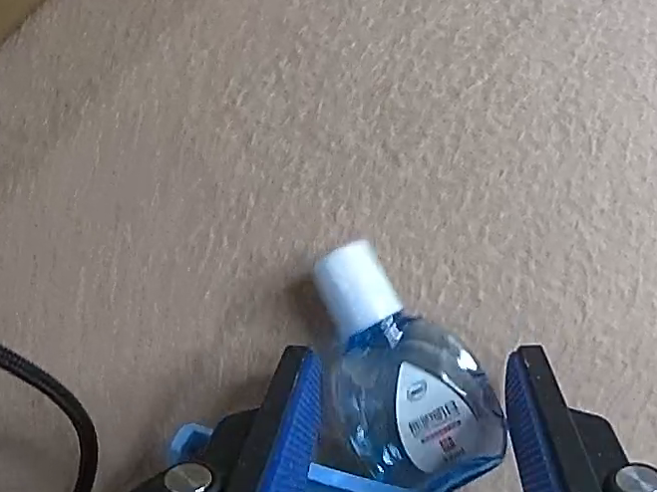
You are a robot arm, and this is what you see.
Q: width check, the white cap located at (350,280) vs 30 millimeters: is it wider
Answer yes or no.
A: no
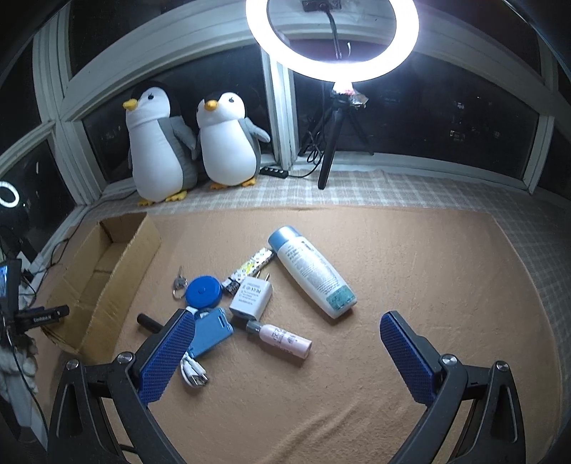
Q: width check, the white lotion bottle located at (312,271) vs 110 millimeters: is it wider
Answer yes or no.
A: no
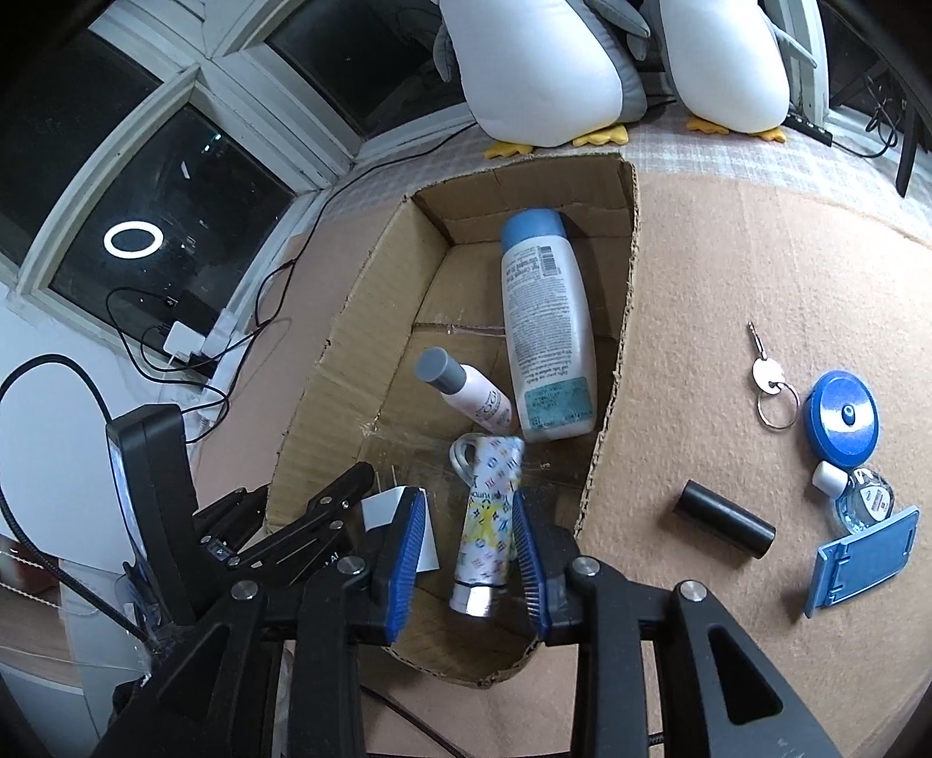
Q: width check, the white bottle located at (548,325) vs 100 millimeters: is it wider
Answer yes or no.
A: no
